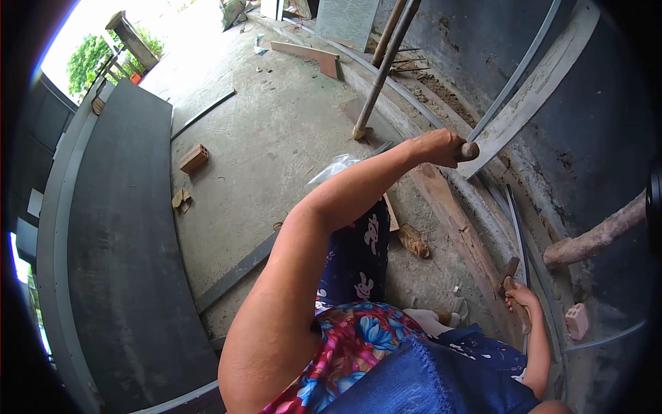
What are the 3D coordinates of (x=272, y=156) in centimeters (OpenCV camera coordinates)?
(-27.5, -22.0, 85.8)

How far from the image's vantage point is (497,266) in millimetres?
579

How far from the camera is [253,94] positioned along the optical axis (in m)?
0.985

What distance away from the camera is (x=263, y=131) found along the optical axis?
899 millimetres

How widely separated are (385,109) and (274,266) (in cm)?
78.0

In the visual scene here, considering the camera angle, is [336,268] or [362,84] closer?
[336,268]

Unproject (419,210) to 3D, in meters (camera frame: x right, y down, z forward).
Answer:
(0.289, 0.009, 0.720)

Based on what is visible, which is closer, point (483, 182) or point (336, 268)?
point (336, 268)

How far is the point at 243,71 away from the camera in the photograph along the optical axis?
1067 mm

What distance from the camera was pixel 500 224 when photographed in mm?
537

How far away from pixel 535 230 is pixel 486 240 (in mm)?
204

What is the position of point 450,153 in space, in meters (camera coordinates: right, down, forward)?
(0.211, -0.102, 0.350)

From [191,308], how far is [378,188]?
2.804 feet

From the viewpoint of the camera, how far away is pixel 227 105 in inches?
39.23

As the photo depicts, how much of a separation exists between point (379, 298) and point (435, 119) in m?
0.617

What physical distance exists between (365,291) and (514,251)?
0.533 m

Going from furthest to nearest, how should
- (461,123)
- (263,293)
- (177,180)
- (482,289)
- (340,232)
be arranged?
(177,180) > (461,123) > (482,289) > (340,232) > (263,293)

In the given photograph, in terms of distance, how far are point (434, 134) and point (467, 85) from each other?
812 mm

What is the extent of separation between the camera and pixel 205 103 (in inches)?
40.67

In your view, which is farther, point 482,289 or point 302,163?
point 302,163

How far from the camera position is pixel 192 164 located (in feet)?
2.850

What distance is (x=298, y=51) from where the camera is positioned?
0.985m

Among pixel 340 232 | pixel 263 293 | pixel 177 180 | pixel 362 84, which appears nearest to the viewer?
pixel 263 293
